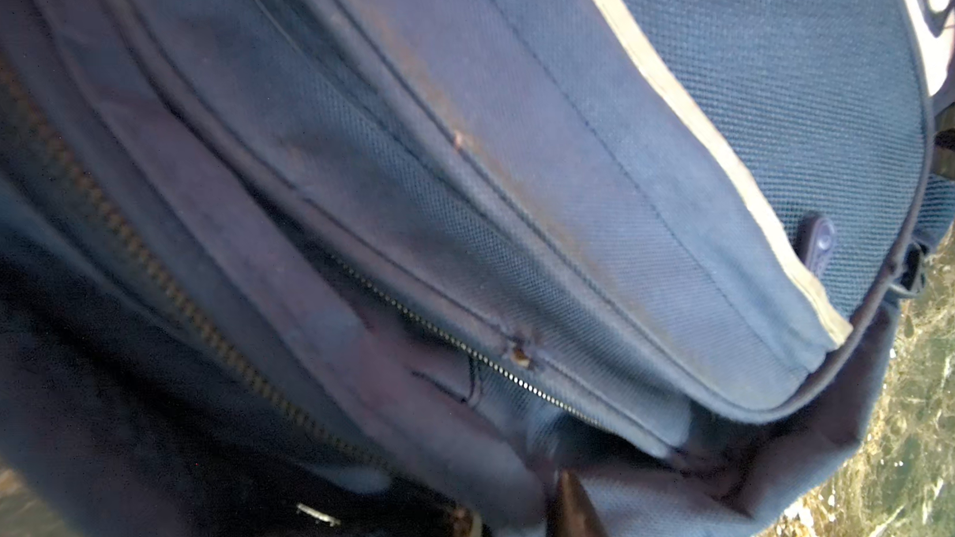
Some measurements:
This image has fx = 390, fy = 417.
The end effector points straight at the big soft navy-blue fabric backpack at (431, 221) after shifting 1.8 centimeters to the left and 6.0 centimeters up.
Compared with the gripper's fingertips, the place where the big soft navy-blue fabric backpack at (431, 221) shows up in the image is higher.
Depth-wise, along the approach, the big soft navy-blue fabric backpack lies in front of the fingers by 1.6 centimeters.
